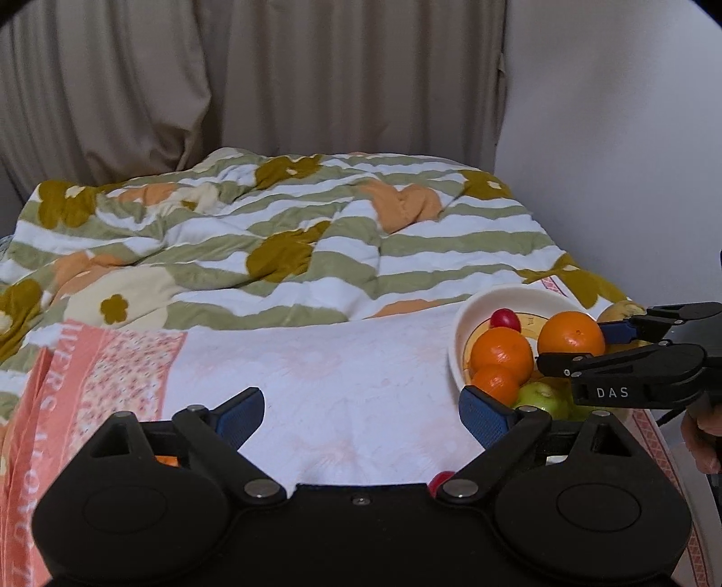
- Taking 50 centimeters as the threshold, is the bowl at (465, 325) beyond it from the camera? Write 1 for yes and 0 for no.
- 0
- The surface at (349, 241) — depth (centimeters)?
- about 68.6 centimeters
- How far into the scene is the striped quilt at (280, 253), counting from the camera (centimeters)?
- about 67.8 centimeters
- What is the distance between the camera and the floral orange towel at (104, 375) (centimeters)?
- about 27.6 centimeters
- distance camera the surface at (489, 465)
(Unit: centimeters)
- about 6.9 centimeters
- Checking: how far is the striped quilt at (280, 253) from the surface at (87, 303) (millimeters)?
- about 444 millimeters
